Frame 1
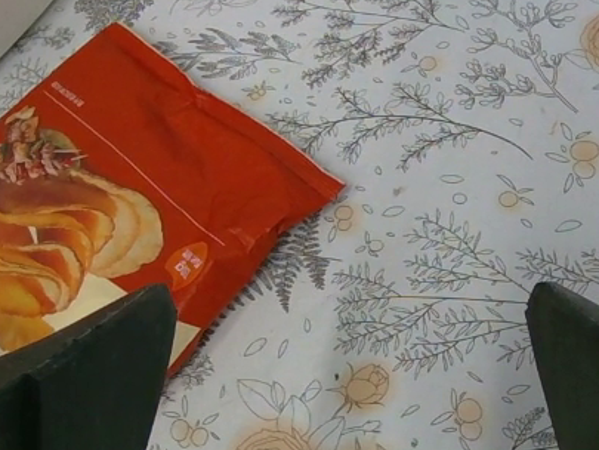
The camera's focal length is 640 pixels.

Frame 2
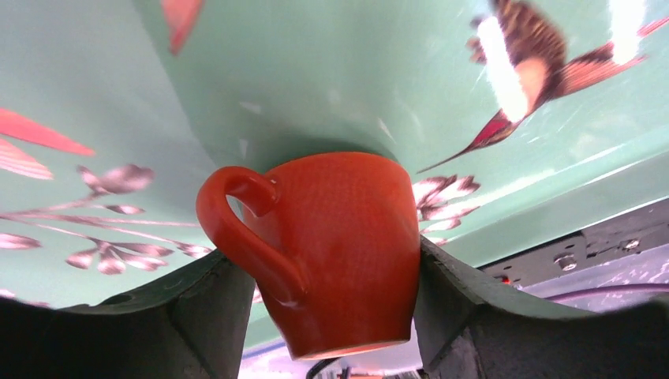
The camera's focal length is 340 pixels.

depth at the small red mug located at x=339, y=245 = 4 inches
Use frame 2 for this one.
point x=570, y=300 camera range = 14 inches
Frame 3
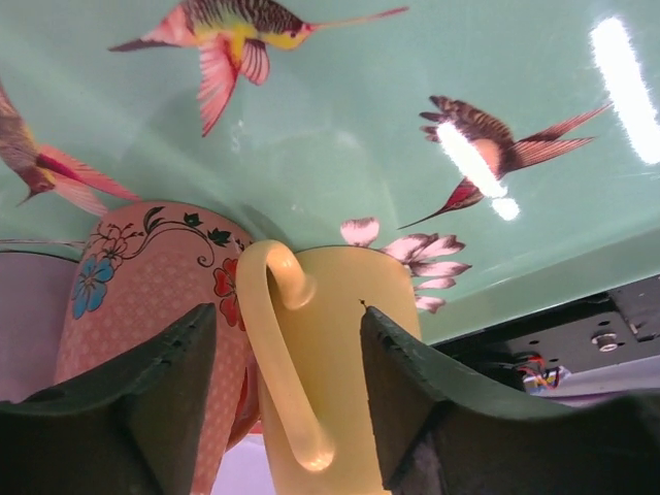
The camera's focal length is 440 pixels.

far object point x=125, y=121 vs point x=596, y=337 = point x=596, y=337
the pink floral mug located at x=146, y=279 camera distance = 6 inches
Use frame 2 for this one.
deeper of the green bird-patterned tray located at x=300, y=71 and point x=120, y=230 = point x=120, y=230
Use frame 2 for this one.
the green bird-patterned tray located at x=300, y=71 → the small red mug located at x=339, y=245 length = 2 inches
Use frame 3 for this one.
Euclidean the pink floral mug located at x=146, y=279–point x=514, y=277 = 7 inches
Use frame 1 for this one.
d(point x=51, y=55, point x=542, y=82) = 12 inches
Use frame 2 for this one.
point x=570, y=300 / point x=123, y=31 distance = 17 inches
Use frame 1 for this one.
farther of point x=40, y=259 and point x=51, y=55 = point x=51, y=55
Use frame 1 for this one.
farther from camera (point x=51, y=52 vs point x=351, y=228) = point x=51, y=52
